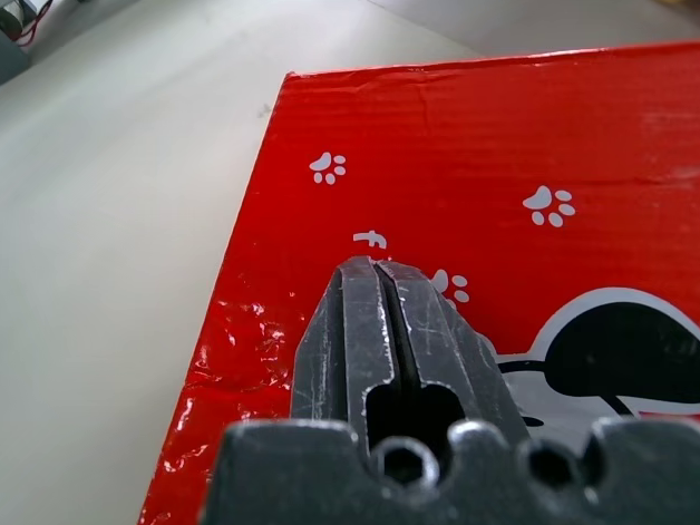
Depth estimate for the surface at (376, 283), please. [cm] 7.8
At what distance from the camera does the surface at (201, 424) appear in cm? 10.8
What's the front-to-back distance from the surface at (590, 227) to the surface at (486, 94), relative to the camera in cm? 2.0
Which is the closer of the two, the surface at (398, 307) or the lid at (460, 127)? surface at (398, 307)
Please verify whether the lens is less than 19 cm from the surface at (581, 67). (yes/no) yes
